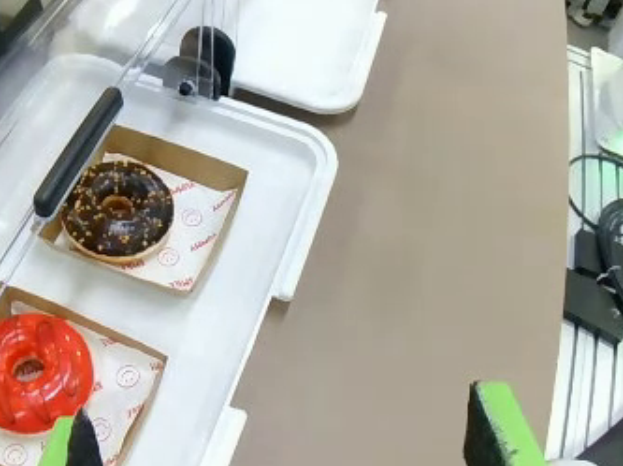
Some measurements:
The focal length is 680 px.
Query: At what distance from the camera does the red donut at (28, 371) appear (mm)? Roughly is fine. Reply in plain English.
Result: The camera is 450 millimetres from the red donut at (28, 371).
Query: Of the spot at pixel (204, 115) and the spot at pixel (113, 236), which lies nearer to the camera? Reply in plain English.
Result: The spot at pixel (113, 236), by the look of it.
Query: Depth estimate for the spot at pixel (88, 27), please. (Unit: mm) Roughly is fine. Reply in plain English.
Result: 449 millimetres or so.
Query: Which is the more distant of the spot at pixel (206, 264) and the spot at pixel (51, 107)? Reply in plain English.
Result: It's the spot at pixel (206, 264).
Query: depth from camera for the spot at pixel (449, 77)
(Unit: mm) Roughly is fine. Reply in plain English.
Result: Looks like 744 millimetres.
